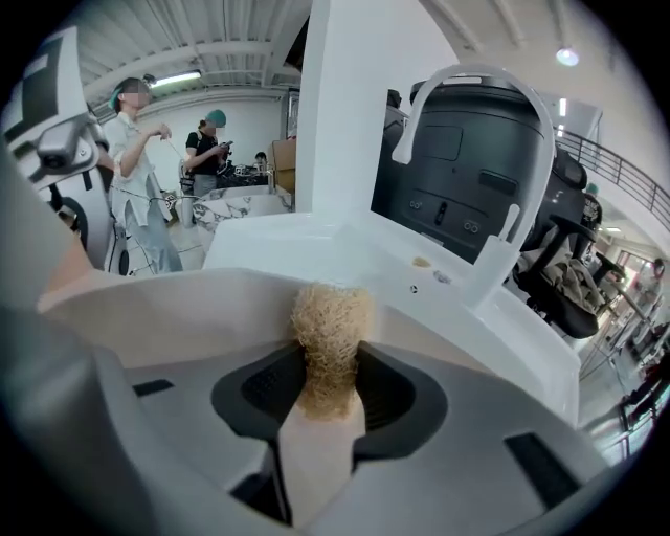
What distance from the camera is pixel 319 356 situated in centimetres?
8.7

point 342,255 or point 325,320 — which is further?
point 342,255

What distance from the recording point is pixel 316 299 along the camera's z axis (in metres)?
0.097

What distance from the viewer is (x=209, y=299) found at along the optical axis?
0.085 metres

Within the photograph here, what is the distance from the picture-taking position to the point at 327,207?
50.0cm

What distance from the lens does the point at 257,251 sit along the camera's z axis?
12.73 inches

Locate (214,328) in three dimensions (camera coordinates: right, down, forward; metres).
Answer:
(-0.079, 0.043, 0.087)

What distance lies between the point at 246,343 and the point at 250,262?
0.217 meters

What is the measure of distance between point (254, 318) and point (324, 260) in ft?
0.916

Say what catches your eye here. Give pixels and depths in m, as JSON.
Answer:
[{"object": "scrubber", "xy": [331, 329], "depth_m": 0.089}]

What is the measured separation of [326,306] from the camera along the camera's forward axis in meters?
0.094

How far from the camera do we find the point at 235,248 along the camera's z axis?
0.301 meters

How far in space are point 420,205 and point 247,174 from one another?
1.430 metres

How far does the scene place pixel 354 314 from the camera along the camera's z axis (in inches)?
3.65

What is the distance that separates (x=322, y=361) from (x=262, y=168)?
6.818 ft

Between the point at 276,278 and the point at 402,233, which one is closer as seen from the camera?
the point at 276,278

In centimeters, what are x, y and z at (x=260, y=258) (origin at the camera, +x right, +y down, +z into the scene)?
(-14.8, -1.3, 30.9)
